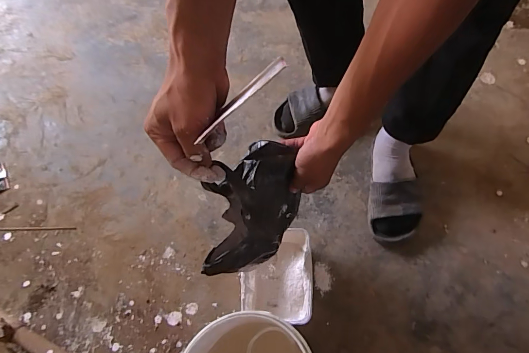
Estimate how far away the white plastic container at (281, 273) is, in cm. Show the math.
Endpoints: (291, 228), (291, 325)
Physical span ≈ 18.3 cm
Span in pixels = 325 - 228 = 97 px
Focal length ≈ 340 px
Depth = focal length * physical span / span in pixels = 340 * 18.3 / 97 = 64.1 cm
